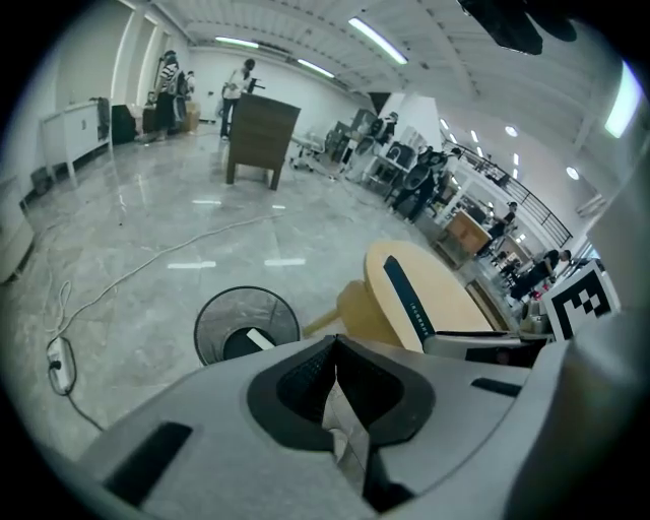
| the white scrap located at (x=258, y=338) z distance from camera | 0.478 m |
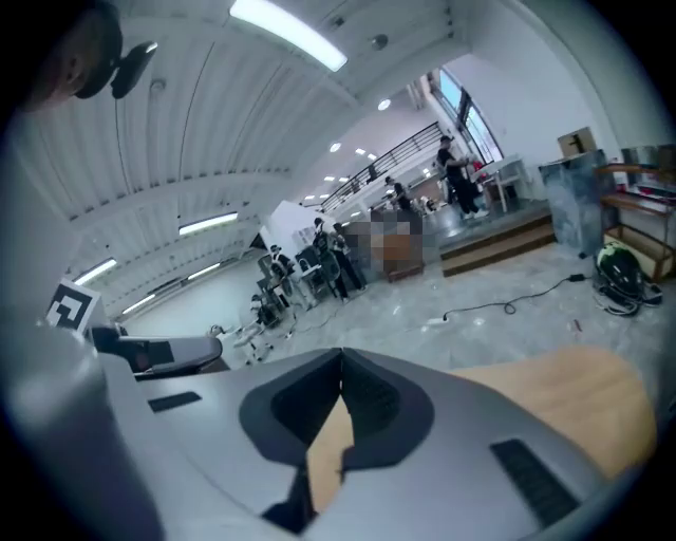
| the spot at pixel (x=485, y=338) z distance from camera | 0.789 m |
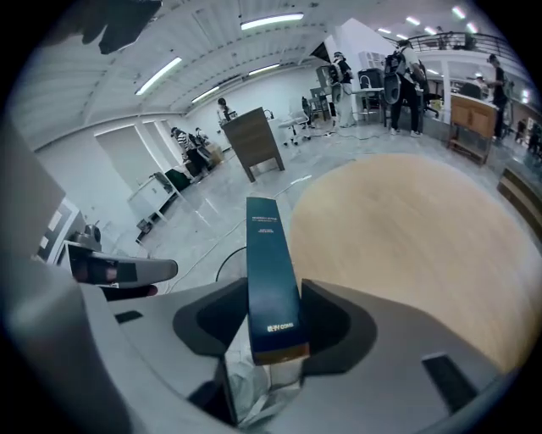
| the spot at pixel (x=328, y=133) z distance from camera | 2.028 m |
